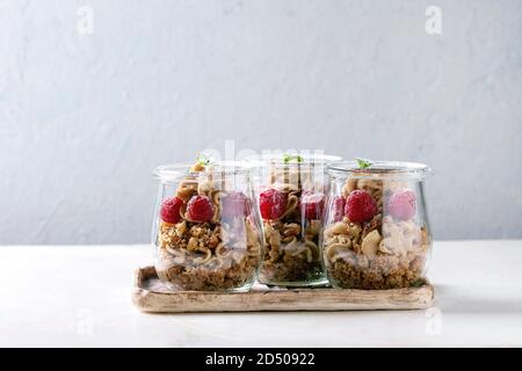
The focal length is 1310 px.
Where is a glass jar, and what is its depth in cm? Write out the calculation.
Position in the image: (292, 218)
Endpoints: (291, 285), (292, 155)
Span in pixels = sqrt((292 - 291)**2 + (285 - 155)**2) = 130 px
Physical span ~ 10.7 cm
Depth = focal length * physical span / span in pixels = 1310 * 10.7 / 130 = 107.8 cm
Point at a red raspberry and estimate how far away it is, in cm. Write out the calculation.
Position in the image: (360, 206)
Endpoints: (356, 190), (363, 220)
Span in pixels = sqrt((363 - 356)**2 + (220 - 190)**2) = 31 px
Physical span ~ 2.4 cm
Depth = focal length * physical span / span in pixels = 1310 * 2.4 / 31 = 101.4 cm
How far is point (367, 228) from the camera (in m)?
1.028
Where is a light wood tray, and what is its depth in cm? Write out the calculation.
Position in the image: (272, 297)
Endpoints: (132, 297), (432, 299)
Span in pixels = sqrt((432 - 132)**2 + (299 - 297)**2) = 300 px
Physical span ~ 23.5 cm
Depth = focal length * physical span / span in pixels = 1310 * 23.5 / 300 = 102.6 cm
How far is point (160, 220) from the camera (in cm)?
105.0
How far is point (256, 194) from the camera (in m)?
1.096
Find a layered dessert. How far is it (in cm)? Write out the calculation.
Position in the image: (208, 237)
Endpoints: (198, 166), (214, 290)
Span in pixels = sqrt((214 - 198)**2 + (290 - 166)**2) = 125 px
Physical span ~ 9.9 cm
Depth = focal length * physical span / span in pixels = 1310 * 9.9 / 125 = 103.8 cm
